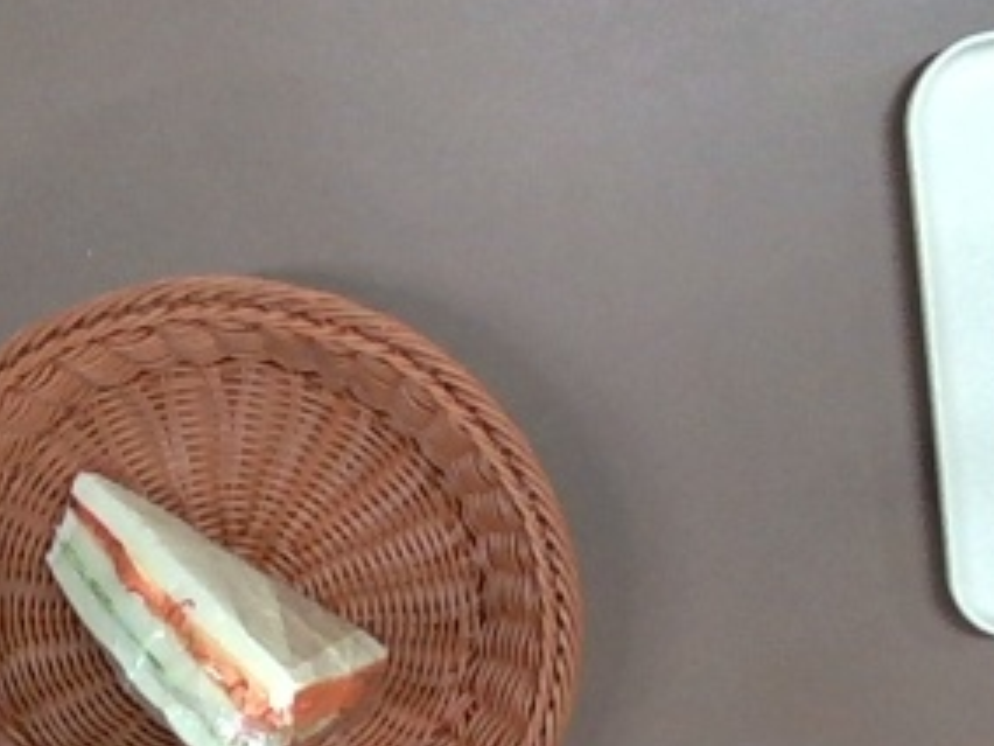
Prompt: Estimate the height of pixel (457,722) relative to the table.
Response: 22 millimetres

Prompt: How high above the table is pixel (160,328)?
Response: 43 millimetres

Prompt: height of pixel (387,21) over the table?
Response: 0 millimetres

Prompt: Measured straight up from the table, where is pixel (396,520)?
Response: 16 millimetres

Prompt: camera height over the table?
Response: 584 millimetres

